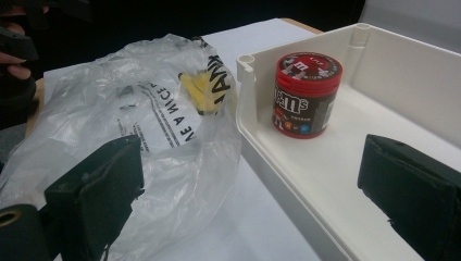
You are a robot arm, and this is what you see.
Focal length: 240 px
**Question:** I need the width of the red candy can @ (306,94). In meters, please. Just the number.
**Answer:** 0.057

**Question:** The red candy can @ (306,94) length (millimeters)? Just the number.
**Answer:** 92

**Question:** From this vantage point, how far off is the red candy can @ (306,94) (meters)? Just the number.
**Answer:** 0.223

